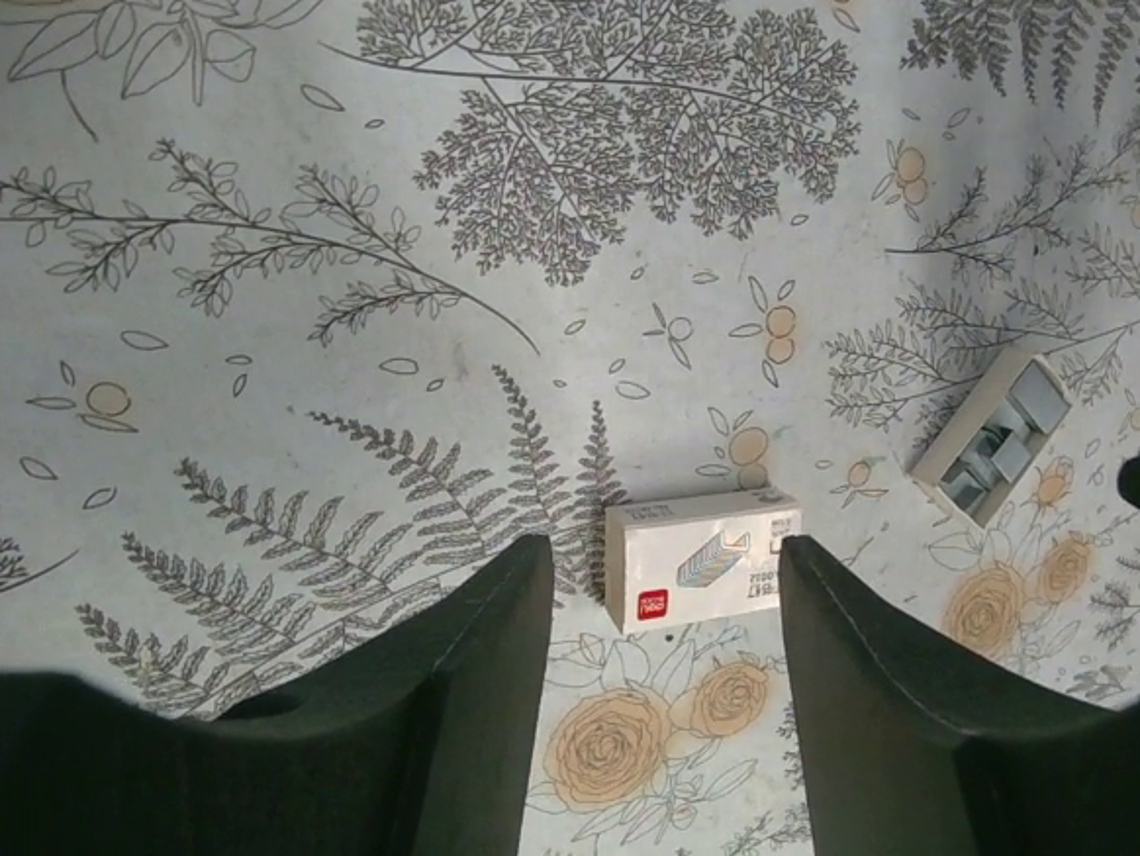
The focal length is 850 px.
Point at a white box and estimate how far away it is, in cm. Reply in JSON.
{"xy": [692, 545], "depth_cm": 22.6}
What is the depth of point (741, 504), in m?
0.24
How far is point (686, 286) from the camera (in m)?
0.22
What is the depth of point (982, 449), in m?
0.27
